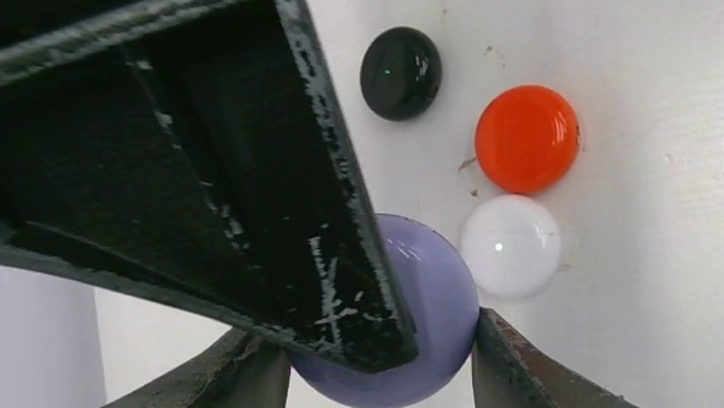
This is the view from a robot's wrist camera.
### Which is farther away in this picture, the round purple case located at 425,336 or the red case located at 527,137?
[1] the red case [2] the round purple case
[1] the red case

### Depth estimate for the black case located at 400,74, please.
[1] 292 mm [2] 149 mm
[1] 292 mm

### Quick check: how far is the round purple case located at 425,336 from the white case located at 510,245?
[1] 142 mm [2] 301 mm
[1] 142 mm

